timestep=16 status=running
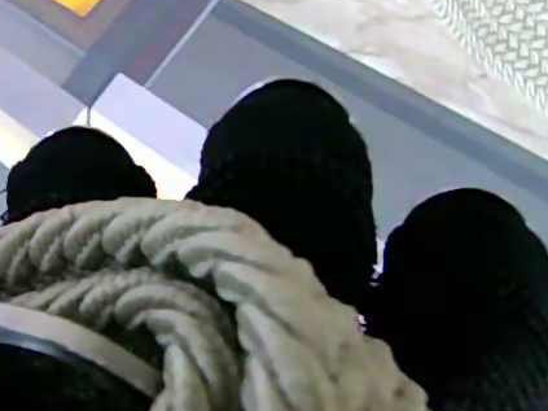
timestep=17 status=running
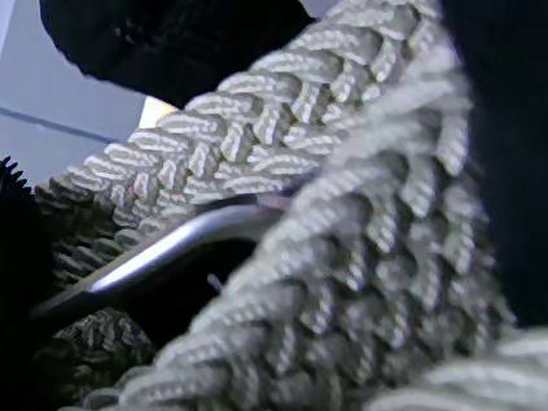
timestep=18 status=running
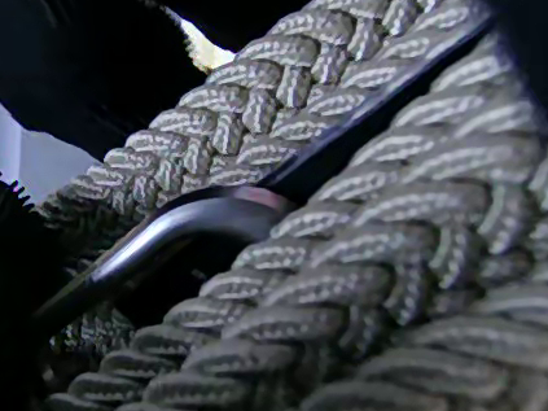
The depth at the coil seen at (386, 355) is 0.065 m.
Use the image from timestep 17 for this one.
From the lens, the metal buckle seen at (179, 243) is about 0.084 m away.
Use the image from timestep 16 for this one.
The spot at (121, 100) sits 0.476 m from the camera.
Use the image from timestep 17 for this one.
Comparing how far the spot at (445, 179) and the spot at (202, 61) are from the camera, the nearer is the spot at (445, 179).
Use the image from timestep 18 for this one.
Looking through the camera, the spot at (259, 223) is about 0.080 m away.
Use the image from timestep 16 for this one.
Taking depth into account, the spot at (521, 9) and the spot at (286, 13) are 0.222 m apart.
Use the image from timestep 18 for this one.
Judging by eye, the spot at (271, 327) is 0.068 m from the camera.
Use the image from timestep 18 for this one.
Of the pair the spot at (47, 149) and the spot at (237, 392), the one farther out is the spot at (47, 149).
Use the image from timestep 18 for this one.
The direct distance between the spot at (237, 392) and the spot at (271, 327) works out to 0.007 m.
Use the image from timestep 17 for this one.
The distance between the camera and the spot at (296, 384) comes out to 0.066 m.
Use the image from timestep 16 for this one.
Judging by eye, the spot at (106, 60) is 0.487 m from the camera.
